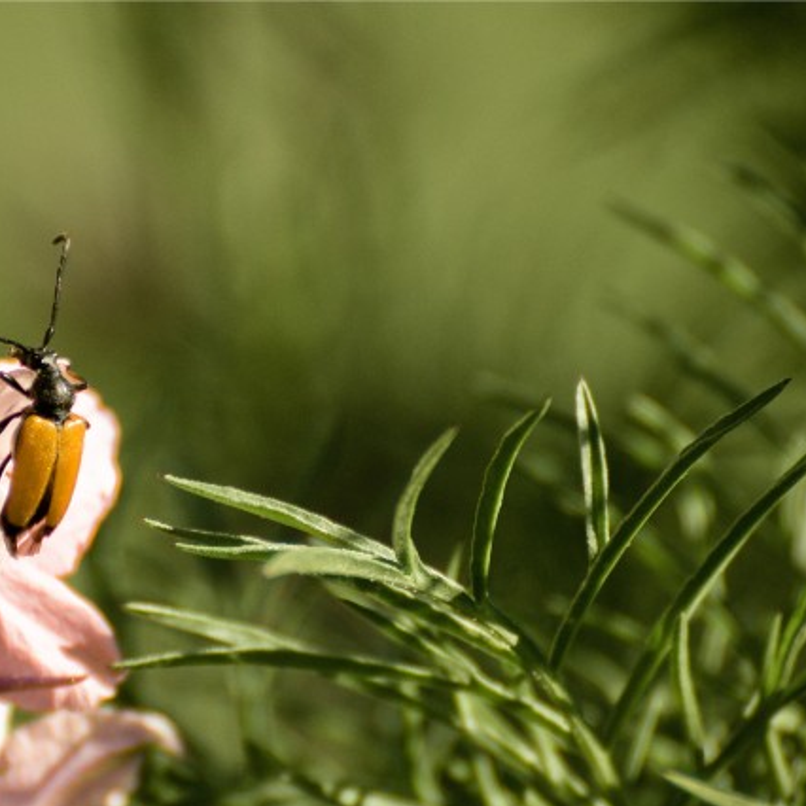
- wondering how long the narrow green leaf at (290, 663) is
- 2.2 cm.
- How far do you reckon the beetle at (36, 438) is from the narrow green leaf at (290, 663)?
- 3.1 cm.
